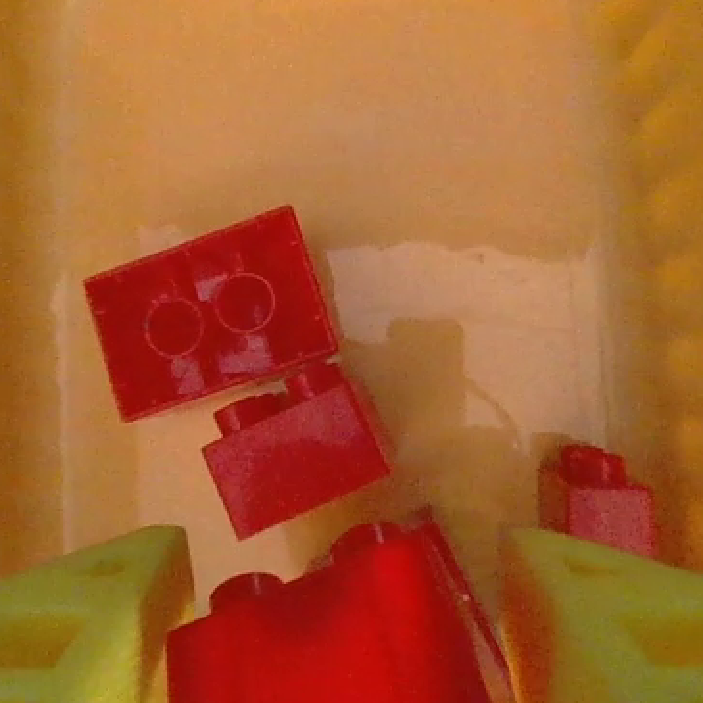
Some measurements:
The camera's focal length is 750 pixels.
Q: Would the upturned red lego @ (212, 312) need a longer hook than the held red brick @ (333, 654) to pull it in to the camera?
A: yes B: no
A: A
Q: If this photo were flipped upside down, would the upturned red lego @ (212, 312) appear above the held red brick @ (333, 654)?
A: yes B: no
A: B
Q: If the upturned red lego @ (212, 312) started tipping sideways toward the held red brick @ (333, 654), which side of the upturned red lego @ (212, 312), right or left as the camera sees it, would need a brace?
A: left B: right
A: B
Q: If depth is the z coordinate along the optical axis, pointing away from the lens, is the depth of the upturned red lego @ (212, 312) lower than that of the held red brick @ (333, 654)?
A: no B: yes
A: A
